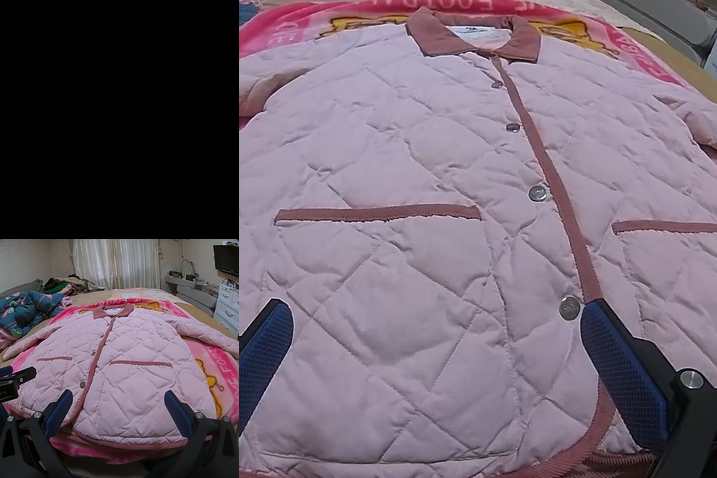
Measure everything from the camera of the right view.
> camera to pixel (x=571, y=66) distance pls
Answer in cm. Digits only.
48.1
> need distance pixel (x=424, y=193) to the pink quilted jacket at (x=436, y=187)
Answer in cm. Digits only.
1.2
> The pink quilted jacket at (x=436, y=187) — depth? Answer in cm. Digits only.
26.0
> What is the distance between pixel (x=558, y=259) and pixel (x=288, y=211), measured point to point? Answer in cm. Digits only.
19.2
